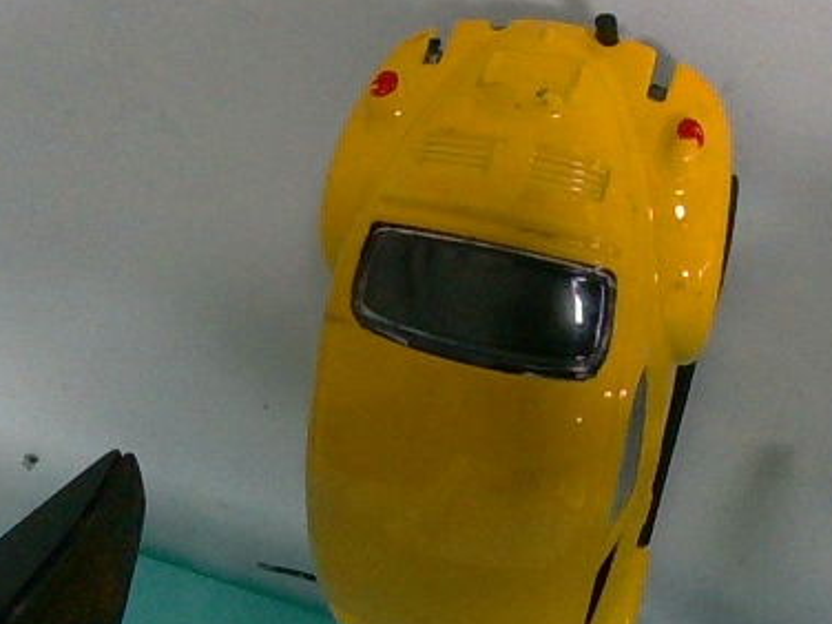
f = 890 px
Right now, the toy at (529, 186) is 1.4 inches from the gripper tips.
